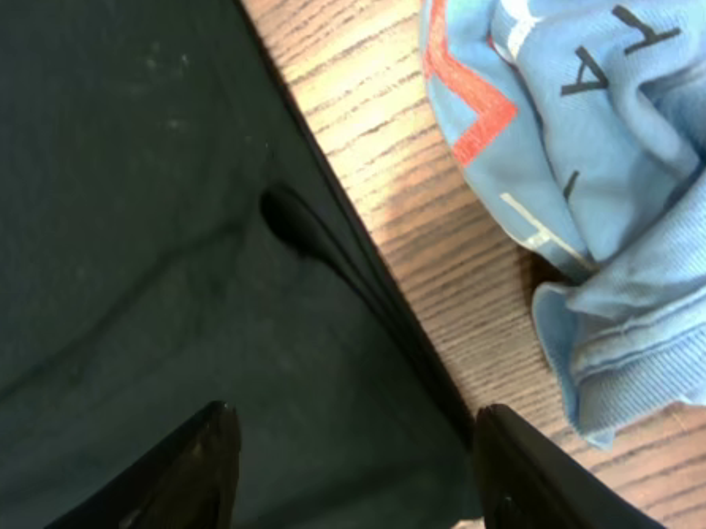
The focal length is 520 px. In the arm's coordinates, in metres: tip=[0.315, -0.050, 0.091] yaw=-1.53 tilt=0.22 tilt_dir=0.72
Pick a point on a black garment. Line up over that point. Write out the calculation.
Black garment: at (86, 296)
Going straight down, the gripper lands at: (394, 268)
Gap right in the image ≈ -0.130 m
Gap up in the image ≈ -0.021 m
Image right, in the arm's axes = (cos(yaw), sin(yaw)) = (cos(-1.53), sin(-1.53)) = (0.041, -0.999)
Image up, in the arm's axes = (-sin(yaw), cos(yaw)) = (0.999, 0.041)
Move = gap right × image right + gap up × image up = -0.130 × (0.041, -0.999) + (-0.021) × (0.999, 0.041) = (-0.026, 0.129) m
Target = tip + move = (0.315, -0.050) + (-0.026, 0.129) = (0.289, 0.079) m
Length of the move = √((-0.026)² + 0.129²) = 0.132 m
Lined up before moving (within 0.02 m)? 0.132 ≥ 0.02, so no
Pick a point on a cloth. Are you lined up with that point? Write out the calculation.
Cloth: at (600, 111)
Going straight down, the gripper lands at: (394, 268)
Gap right in the image ≈ 0.051 m
Gap up in the image ≈ 0.057 m
Image right, in the arm's axes = (cos(yaw), sin(yaw)) = (cos(-1.53), sin(-1.53)) = (0.041, -0.999)
Image up, in the arm's axes = (-sin(yaw), cos(yaw)) = (0.999, 0.041)
Move = gap right × image right + gap up × image up = 0.051 × (0.041, -0.999) + 0.057 × (0.999, 0.041) = (0.059, -0.049) m
Target = tip + move = (0.315, -0.050) + (0.059, -0.049) = (0.374, -0.099) m
Length of the move = √(0.059² + (-0.049)²) = 0.077 m
Lined up (within 0.02 m)? 0.077 ≥ 0.02, so no
